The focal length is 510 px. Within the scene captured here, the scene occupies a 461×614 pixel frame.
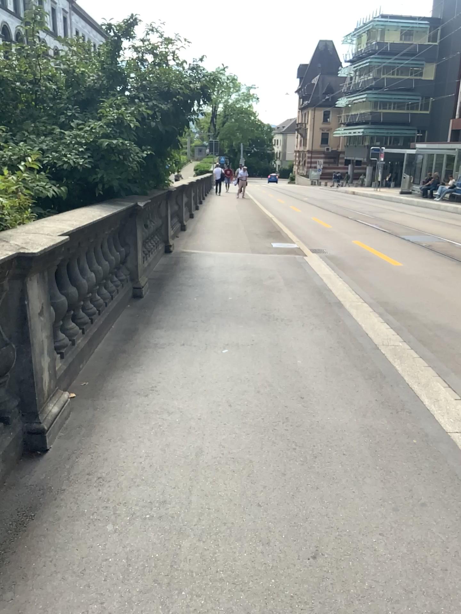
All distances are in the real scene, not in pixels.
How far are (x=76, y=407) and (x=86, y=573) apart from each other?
51.5 inches

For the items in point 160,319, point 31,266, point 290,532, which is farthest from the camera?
point 160,319

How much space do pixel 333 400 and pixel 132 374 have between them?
1.42 m

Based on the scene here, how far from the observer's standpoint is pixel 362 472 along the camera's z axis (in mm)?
2588

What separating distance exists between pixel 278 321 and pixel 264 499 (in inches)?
104

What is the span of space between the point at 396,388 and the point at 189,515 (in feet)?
6.62

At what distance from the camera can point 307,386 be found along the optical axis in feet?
11.8

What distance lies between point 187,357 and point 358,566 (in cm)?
228

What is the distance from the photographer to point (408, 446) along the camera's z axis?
2.86 meters

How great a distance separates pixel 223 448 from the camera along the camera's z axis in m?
2.75

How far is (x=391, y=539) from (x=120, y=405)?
5.72 feet

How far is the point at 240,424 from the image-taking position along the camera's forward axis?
302 cm

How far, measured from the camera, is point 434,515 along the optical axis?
227 centimetres

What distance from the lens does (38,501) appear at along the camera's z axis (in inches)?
88.7

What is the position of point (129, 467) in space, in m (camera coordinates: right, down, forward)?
(-0.49, 0.83, 2.53)

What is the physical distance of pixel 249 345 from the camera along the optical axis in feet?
14.0

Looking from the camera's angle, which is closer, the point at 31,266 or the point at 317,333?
the point at 31,266

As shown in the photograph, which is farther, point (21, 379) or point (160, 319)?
point (160, 319)

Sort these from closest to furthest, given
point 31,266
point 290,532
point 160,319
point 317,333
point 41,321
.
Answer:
point 290,532 < point 31,266 < point 41,321 < point 317,333 < point 160,319

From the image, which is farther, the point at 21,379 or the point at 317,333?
the point at 317,333

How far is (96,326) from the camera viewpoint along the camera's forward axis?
12.8 feet

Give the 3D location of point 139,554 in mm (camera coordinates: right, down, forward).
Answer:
(-347, 977, 1965)

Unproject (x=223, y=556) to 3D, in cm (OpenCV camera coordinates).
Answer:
(-2, 99, 196)
